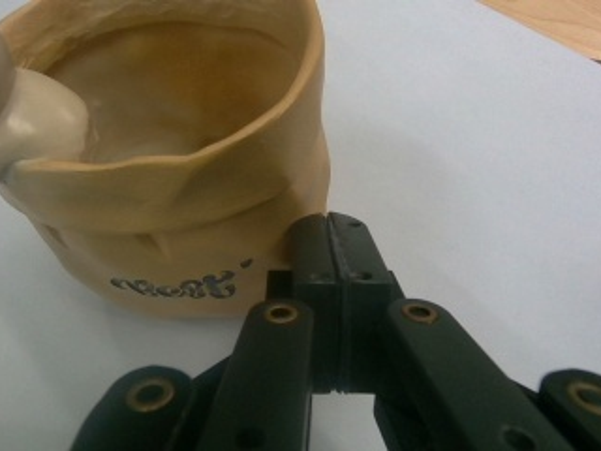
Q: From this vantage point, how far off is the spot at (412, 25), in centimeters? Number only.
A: 22.0
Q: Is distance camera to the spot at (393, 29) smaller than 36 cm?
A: Yes.
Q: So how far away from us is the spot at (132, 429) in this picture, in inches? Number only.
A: 1.9
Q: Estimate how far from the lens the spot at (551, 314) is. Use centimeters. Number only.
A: 14.3
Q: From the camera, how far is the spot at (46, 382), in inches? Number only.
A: 4.8
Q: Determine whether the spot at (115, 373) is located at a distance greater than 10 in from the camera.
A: No.
